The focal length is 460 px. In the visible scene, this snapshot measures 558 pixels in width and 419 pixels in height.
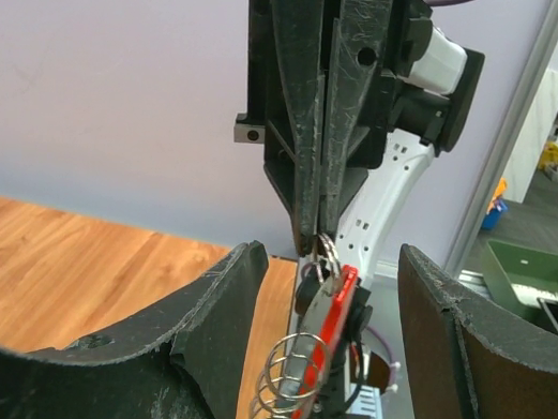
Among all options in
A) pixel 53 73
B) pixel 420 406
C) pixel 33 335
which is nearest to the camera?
pixel 420 406

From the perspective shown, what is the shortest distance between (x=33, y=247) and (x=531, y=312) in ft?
2.627

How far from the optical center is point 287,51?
184mm

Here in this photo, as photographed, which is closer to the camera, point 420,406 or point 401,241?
point 420,406

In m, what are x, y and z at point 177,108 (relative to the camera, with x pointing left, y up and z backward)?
(0.173, 0.175, -0.821)

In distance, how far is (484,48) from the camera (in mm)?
710

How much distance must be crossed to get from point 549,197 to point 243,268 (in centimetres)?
483.8

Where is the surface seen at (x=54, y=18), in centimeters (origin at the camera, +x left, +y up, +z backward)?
(36.2, 31.0, -78.2)

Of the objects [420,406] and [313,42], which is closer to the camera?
[420,406]

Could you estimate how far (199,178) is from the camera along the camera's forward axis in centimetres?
87.2

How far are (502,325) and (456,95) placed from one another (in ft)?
1.583

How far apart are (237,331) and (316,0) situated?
0.434 ft

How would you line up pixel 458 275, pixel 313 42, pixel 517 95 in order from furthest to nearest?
pixel 458 275 > pixel 517 95 > pixel 313 42

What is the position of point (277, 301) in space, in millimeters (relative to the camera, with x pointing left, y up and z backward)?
(0, -144, -735)

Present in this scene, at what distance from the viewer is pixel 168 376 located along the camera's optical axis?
2.77 inches

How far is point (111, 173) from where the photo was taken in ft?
2.915

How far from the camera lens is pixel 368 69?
18.5 cm

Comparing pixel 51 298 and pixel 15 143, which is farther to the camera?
pixel 15 143

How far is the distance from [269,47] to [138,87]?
66.5cm

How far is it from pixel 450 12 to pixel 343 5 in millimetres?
615

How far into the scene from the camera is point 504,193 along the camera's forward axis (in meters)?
3.811

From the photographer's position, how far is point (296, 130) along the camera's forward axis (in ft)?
0.587

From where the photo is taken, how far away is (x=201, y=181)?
874 millimetres
